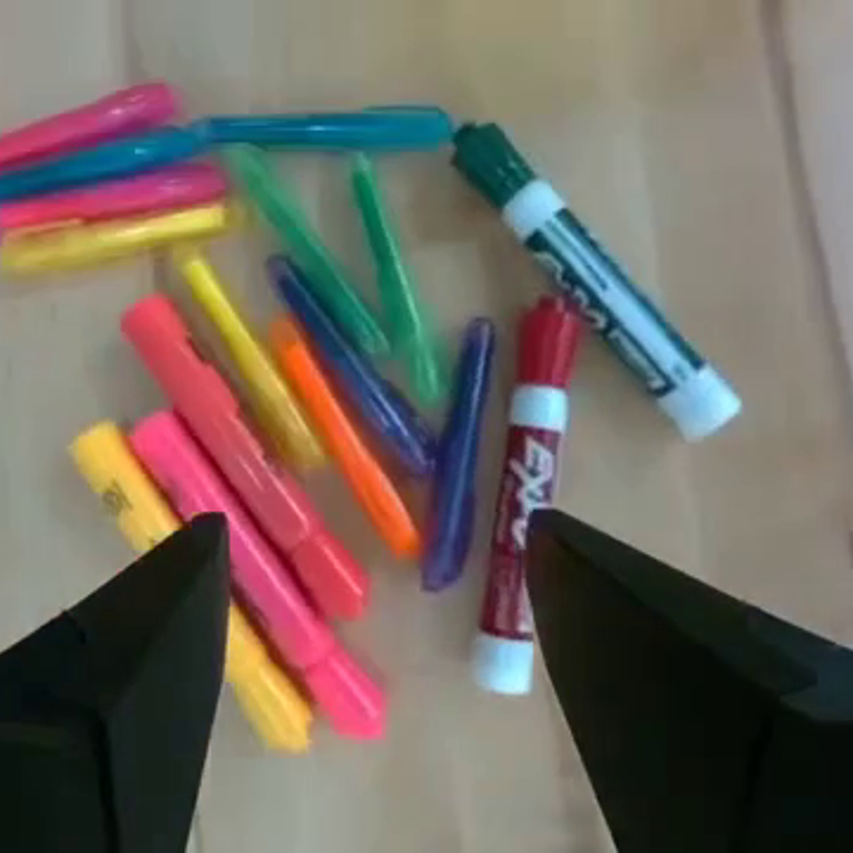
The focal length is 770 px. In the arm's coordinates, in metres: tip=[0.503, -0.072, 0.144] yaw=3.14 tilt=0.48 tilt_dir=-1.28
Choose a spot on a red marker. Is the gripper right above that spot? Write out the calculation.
Red marker: pixel (524, 484)
Going straight down, the gripper lands at: (416, 521)
Error right in the image ≈ 0.033 m
Error up in the image ≈ 0.012 m
Image right, in the arm's axes = (cos(yaw), sin(yaw)) = (cos(3.14), sin(3.14)) = (-1.000, 0.002)
Image up, in the arm's axes = (-sin(yaw), cos(yaw)) = (-0.002, -1.000)
Move = error right × image right + error up × image up = 0.033 × (-1.000, 0.002) + 0.012 × (-0.002, -1.000) = (-0.033, -0.012) m
Target = tip + move = (0.503, -0.072) + (-0.033, -0.012) = (0.470, -0.084) m
Length of the move = √((-0.033)² + (-0.012)²) = 0.035 m
Lined up (within 0.02 m)? 0.035 ≥ 0.02, so no
